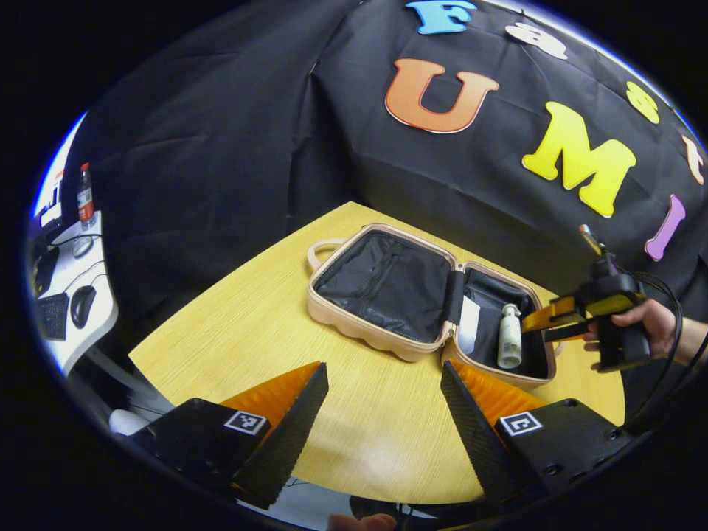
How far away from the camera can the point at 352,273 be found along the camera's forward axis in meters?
0.37

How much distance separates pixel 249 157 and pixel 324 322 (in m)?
0.57

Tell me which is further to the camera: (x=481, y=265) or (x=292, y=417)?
(x=481, y=265)

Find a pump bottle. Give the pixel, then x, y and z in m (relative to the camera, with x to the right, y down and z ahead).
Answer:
(509, 336), at (0.272, 0.147, 0.333)

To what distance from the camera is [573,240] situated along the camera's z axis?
0.45m

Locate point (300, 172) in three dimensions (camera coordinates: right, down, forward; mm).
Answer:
(-181, -336, 686)

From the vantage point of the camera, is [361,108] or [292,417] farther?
[361,108]

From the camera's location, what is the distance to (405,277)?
403 millimetres

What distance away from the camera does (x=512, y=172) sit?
0.46m

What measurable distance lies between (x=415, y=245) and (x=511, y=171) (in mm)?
358

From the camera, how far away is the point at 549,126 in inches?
13.29

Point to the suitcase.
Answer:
(429,302)

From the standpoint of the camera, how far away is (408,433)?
0.689ft

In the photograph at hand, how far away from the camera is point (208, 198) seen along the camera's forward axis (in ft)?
1.85

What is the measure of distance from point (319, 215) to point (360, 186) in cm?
18.7

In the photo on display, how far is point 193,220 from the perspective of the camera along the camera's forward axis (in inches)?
22.62

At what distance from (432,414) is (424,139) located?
26.83 inches

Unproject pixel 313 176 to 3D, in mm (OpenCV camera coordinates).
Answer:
(-138, -322, 701)

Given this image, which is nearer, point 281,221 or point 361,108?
point 361,108

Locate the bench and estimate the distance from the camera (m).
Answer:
[252,332], 0.288 m
